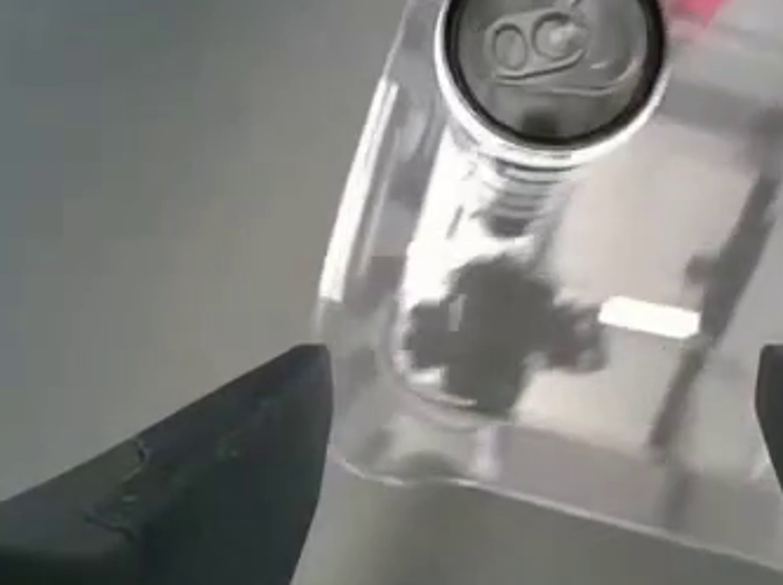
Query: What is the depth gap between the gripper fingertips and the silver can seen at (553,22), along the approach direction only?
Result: 9.2 cm
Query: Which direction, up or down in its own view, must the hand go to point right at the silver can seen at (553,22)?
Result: up
